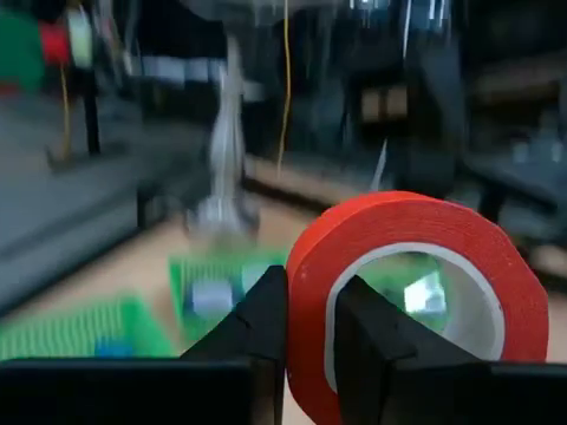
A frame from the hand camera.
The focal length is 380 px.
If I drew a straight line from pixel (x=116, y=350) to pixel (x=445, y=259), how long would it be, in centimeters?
37.2 cm
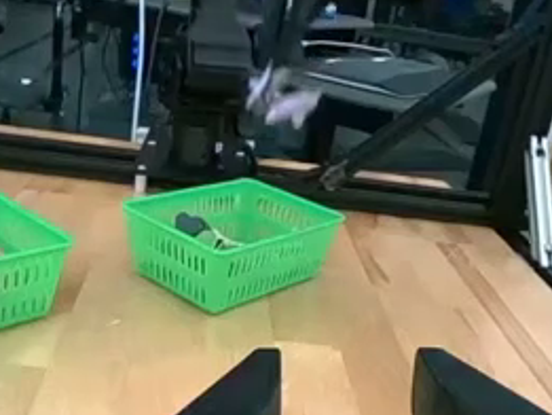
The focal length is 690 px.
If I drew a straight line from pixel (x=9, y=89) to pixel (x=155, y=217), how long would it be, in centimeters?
290.4 cm
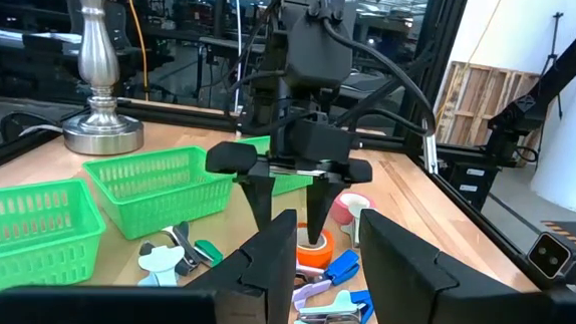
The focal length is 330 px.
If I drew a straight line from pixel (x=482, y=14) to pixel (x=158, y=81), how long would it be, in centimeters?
304.8 cm
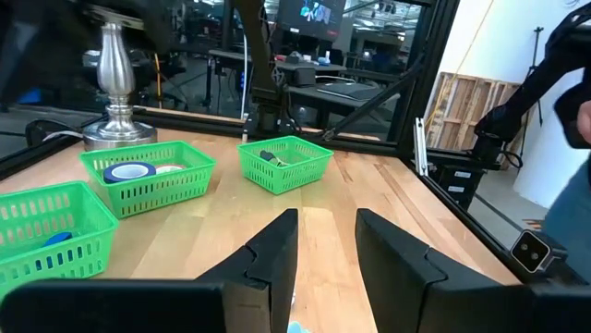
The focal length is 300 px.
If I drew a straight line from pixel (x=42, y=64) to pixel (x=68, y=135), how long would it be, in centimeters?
41.3 cm
